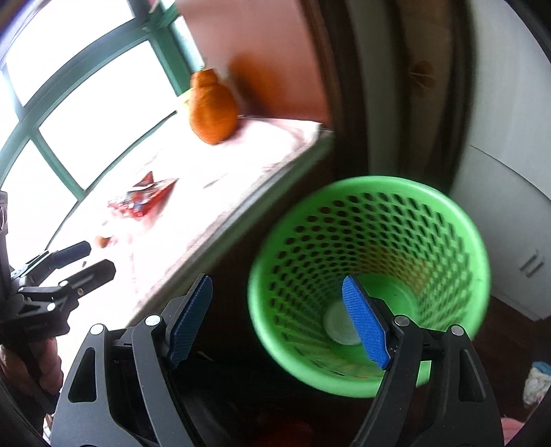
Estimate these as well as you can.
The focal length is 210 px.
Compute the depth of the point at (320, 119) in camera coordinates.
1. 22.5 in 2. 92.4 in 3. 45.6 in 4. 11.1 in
4
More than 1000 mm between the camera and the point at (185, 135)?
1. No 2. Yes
1
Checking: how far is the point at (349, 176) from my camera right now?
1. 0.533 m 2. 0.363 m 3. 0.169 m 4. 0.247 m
2
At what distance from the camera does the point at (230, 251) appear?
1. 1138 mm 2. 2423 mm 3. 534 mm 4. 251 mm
4
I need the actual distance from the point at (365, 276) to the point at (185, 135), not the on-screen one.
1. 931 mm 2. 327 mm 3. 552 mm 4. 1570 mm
3
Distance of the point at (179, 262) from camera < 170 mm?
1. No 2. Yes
1
